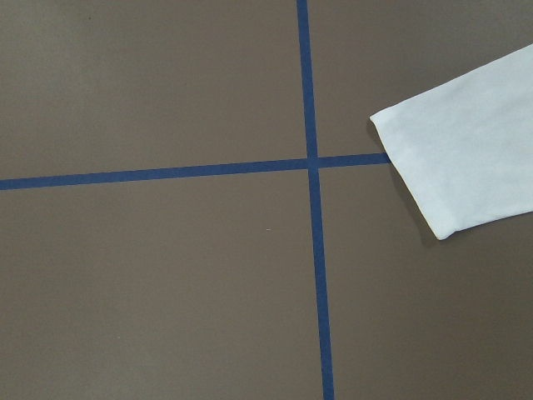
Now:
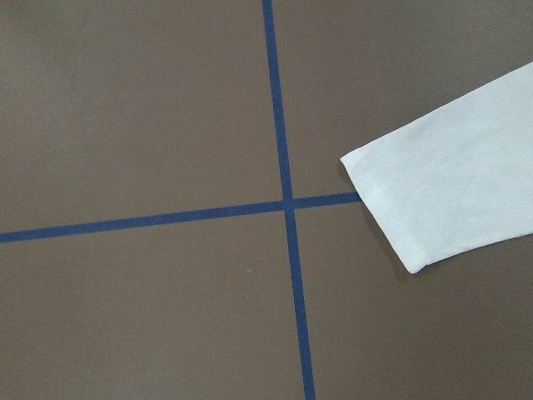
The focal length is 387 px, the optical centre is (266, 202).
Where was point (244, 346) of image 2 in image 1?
[260, 308]
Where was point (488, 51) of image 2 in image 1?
out of view
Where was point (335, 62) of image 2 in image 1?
[369, 14]
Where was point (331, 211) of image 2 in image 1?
[358, 172]
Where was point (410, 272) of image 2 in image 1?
[438, 237]
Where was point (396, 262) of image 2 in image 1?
[423, 228]
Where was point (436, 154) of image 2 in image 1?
[472, 117]
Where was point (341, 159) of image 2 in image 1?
[371, 118]
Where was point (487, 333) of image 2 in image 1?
[515, 306]
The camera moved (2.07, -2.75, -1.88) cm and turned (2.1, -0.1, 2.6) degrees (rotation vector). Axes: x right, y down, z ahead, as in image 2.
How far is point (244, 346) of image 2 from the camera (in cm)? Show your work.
In image 1: (260, 308)
Lens distortion: small
Without the rotation = (260, 308) rotated by (-2.1, 0.1, -2.6) degrees = (266, 324)
Shift in x = 266 − 244 = 22 px
Pixels from centre = 266 − 266 = 0 px
Depth = (focal length × move right − pixels from centre × move ahead) ÷ shift = (387 × 2.07 − 0 × (-1.88)) ÷ 22 = (801.09 − 0) ÷ 22 = 801.09 ÷ 22 = 36.4 cm
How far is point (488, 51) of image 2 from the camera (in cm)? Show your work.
In image 1: out of view, so can't triangulate
Depth ≈ 38.3 cm
